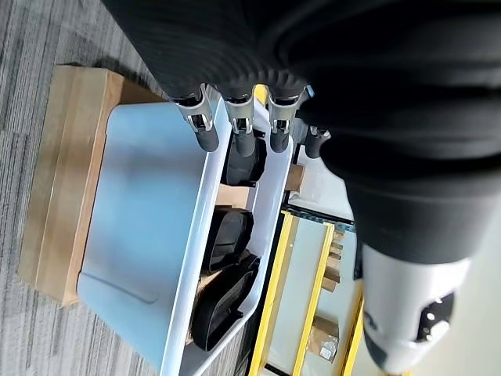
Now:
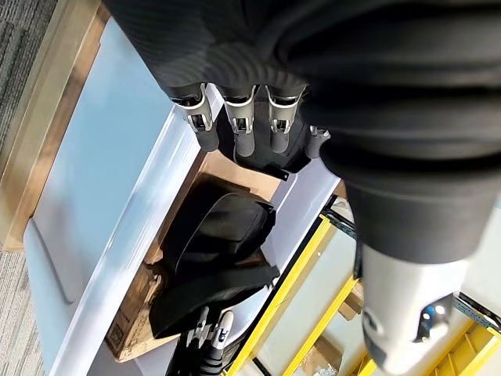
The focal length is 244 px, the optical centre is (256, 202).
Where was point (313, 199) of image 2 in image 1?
[279, 191]
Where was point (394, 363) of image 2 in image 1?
on the gripper
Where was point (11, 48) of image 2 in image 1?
out of view
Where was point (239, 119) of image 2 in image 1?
on the gripper
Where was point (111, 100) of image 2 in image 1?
[111, 159]
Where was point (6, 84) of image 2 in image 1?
out of view
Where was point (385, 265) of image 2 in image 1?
on the gripper
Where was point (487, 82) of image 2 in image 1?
on the gripper
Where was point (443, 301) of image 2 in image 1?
on the gripper
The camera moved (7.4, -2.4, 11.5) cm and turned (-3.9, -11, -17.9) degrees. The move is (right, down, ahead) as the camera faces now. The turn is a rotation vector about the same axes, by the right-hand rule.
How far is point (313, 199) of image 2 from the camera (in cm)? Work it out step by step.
In image 1: (279, 191)
Lens distortion: small
Without the rotation = (279, 191) rotated by (3.9, 11, 17.9) degrees = (332, 189)
Disparity in x = 332 - 313 = 19 px
Pixels from centre = 332 - 256 = 76 px
Depth = (focal length * move right - pixels from centre * move ahead) / disparity = (244 * 7.4 - 76 * 11.5) / 19 = (1805.6 - 874) / 19 = 931.6 / 19 = 49.0 cm
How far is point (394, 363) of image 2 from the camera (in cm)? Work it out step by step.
In image 1: it moves with the camera, so can't triangulate
Depth by eye: about 8.1 cm
